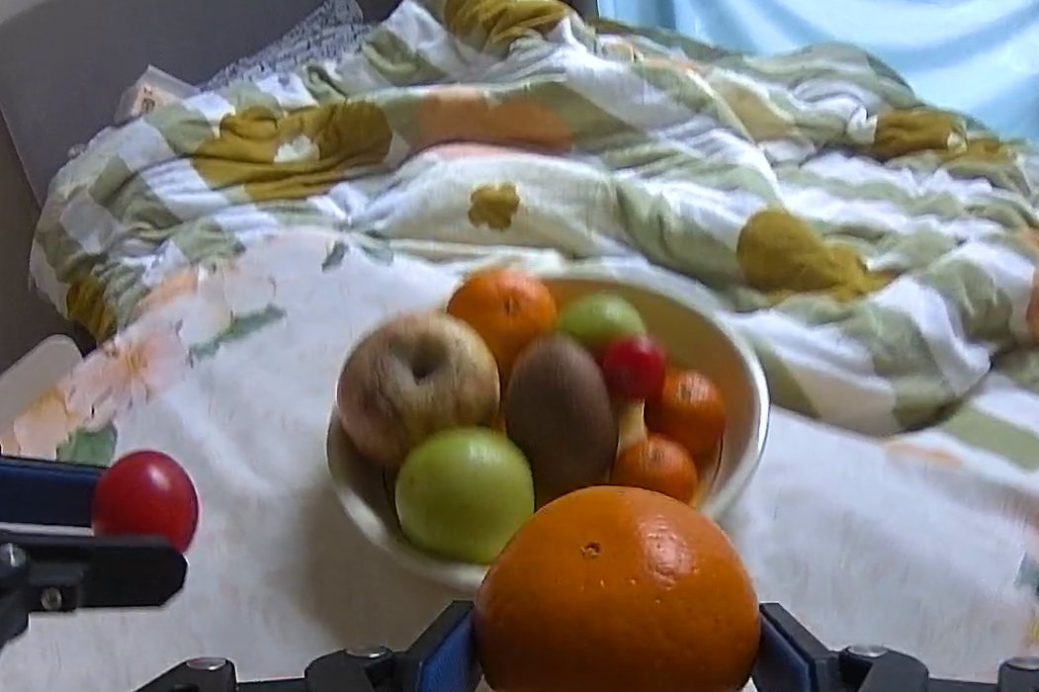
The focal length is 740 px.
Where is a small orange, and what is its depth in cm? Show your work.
Pixel: (691, 411)
Edges: (660, 392), (723, 430)
Size in pixels = √((723 - 660)² + (430 - 392)²) = 74 px
True size ≈ 3.2 cm
Distance = focal length × true size / size in pixels = 740 × 3.2 / 74 = 32.0 cm
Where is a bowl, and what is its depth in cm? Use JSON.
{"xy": [686, 326], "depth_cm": 36.7}
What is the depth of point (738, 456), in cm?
30.0
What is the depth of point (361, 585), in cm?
29.9
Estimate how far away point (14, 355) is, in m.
1.068
